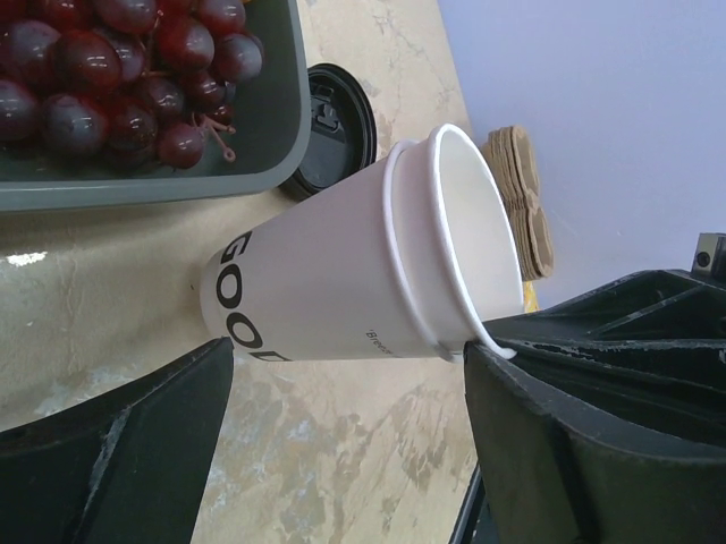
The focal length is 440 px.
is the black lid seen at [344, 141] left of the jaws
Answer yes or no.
Yes

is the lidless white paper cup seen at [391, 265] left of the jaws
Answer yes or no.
No

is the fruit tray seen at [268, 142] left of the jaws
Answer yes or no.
Yes

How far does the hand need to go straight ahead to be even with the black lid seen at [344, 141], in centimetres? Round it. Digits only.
22

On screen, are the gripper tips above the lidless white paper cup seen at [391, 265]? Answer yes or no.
No

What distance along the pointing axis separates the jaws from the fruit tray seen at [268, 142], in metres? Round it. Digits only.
0.13

